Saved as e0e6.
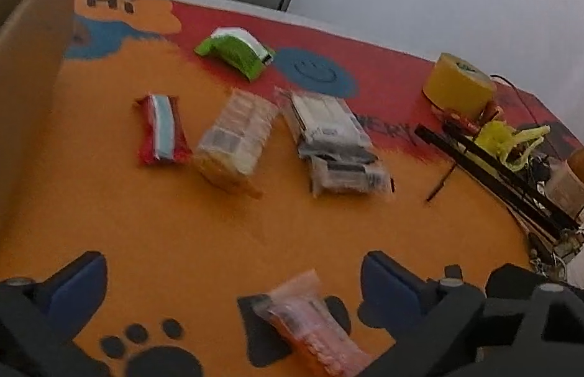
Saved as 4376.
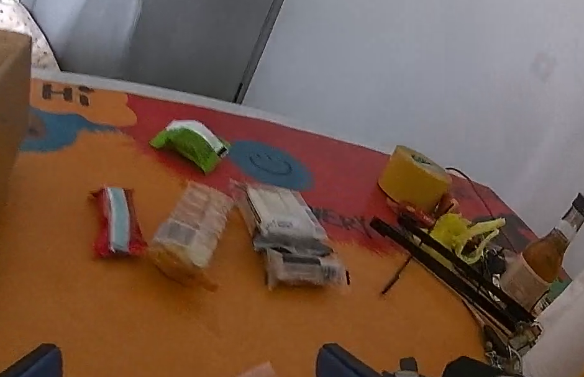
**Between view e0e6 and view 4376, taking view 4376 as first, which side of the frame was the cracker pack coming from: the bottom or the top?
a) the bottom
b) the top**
a)

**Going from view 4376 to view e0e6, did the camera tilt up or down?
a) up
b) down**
b)

